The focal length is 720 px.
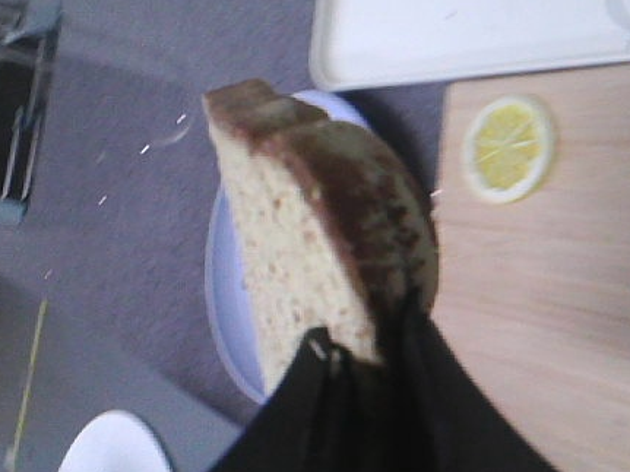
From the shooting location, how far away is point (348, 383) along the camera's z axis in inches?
3.76

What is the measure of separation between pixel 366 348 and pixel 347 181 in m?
0.024

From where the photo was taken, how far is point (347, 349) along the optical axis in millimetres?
103

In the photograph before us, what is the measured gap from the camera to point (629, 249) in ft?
1.028

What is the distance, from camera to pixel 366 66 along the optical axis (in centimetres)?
50.7

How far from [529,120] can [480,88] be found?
45 mm

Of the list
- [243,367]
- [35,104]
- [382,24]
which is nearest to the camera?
[382,24]

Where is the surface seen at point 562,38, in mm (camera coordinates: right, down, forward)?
(132, -105, 372)

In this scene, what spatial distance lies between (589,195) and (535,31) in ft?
0.358

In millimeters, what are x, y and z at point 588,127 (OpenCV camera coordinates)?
(131, -52, 337)

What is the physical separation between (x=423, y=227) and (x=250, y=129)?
0.122 ft

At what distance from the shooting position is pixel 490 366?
0.367 meters

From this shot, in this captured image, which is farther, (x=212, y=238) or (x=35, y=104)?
(x=35, y=104)

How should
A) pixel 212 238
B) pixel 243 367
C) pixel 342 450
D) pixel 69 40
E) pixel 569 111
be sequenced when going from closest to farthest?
1. pixel 342 450
2. pixel 569 111
3. pixel 243 367
4. pixel 212 238
5. pixel 69 40

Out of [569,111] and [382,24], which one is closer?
[569,111]

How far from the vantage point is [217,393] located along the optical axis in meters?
0.609

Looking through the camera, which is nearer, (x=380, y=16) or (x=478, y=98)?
(x=478, y=98)

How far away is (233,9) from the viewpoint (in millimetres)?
693

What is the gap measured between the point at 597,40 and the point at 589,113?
0.046 meters

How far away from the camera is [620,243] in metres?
0.317

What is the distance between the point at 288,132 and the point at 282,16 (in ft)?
1.735

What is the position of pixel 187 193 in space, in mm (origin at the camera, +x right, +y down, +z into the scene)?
(-124, -42, 710)

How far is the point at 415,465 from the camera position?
76 mm
